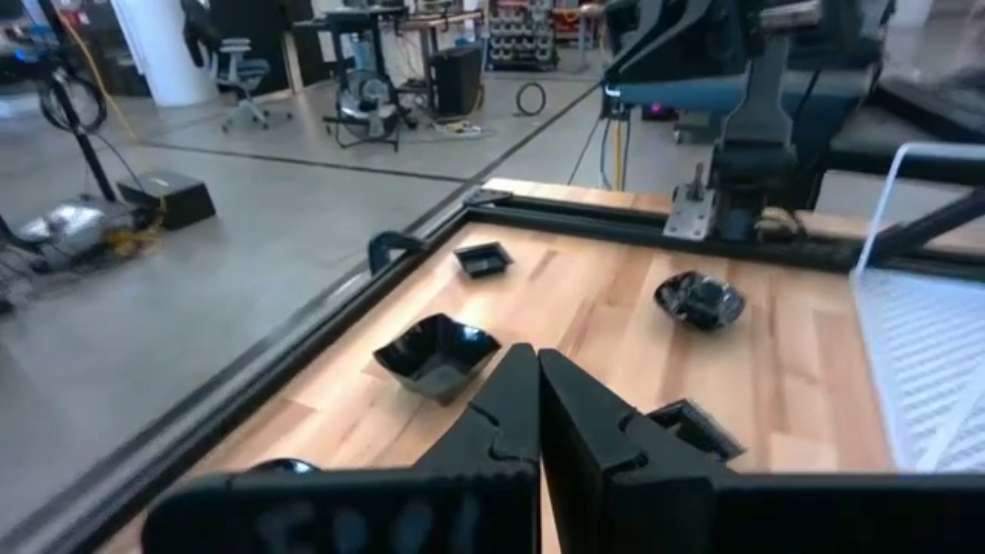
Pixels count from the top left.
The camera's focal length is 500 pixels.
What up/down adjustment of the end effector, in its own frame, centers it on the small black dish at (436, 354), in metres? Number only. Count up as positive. -0.167
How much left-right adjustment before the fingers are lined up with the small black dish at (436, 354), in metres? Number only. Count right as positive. -0.068
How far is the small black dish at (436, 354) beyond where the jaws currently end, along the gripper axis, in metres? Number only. 0.317
